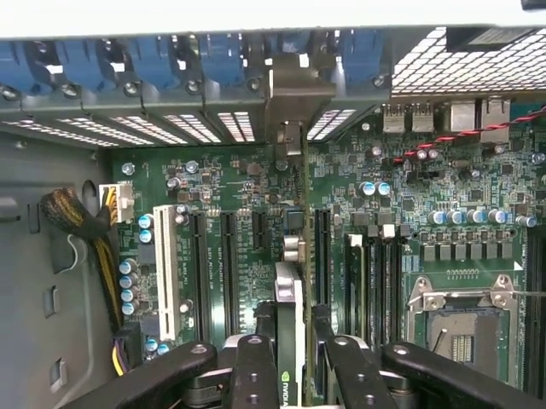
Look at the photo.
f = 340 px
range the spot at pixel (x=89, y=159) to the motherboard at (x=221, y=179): 8.0 centimetres
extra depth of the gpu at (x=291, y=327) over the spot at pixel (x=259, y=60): 2.5 centimetres
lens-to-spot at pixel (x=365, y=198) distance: 22.0 centimetres
